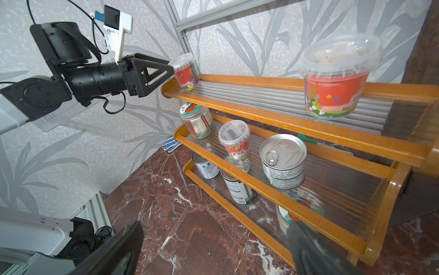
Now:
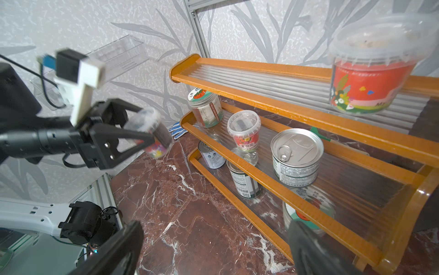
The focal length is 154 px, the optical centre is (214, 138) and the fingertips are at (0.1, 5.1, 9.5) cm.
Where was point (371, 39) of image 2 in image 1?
[331, 55]
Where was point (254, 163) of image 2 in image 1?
[246, 170]
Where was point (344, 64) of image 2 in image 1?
[311, 77]
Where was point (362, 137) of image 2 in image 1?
[333, 138]
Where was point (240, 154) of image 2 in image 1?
[233, 162]
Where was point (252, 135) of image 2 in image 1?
[242, 143]
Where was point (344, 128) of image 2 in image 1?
[318, 131]
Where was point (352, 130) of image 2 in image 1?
[325, 132]
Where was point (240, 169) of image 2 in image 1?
[233, 176]
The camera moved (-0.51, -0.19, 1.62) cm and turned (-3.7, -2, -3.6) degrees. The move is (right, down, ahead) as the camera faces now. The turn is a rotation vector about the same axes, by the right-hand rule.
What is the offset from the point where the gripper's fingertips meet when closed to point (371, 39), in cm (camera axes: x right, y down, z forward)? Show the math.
In image 1: (331, 55)
Lens distortion: small
With the camera's turn undone = (331, 55) rotated by (3.7, 2, 3.6) degrees = (350, 47)
Disparity in x = 350 - 371 = -21 px
Pixels from centre = 350 - 214 = 136 px
Depth = (focal length × move right - pixels from centre × move ahead) / disparity = (154 × (-0.51) - 136 × 1.62) / (-21) = (-78.54 - 220.32) / (-21) = -298.86 / (-21) = 14.2 cm
Right of the camera ≈ 14.5 cm
Down from the camera ≈ -8.5 cm
From the fingertips = (right, down, depth) - fingertips = (14.5, -8.5, 14.2) - (0.1, 5.1, 9.5) = (14.4, -13.6, 4.7) cm
Between the fingers? no
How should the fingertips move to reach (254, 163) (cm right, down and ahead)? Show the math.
In image 1: (246, 170)
Lens distortion: small
With the camera's turn undone = (246, 170) rotated by (3.7, 2, 3.6) degrees = (249, 162)
Disparity in x = 249 - 254 = -5 px, too small to triangulate
Estimated depth ≈ 33.0 cm
Right of the camera ≈ 8.6 cm
Down from the camera ≈ 4.9 cm
From the fingertips = (right, down, depth) - fingertips = (8.6, 4.9, 33.0) - (0.1, 5.1, 9.5) = (8.5, -0.2, 23.5) cm
Between the fingers? no
